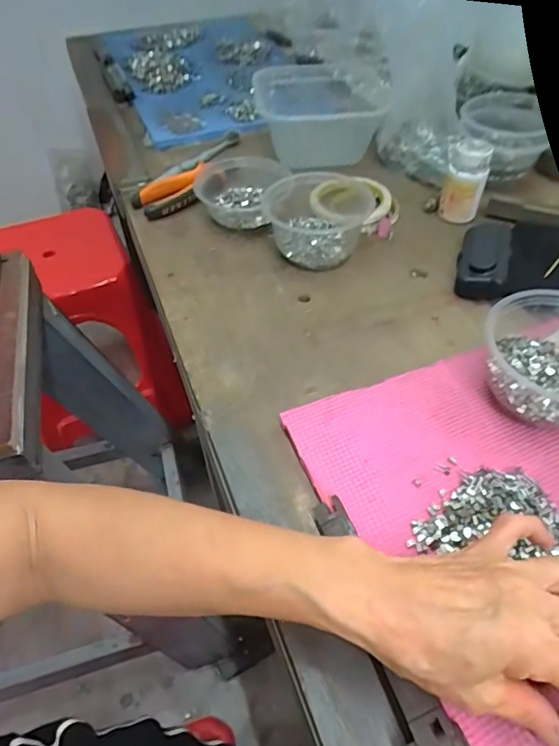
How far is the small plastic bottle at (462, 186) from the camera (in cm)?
57.9
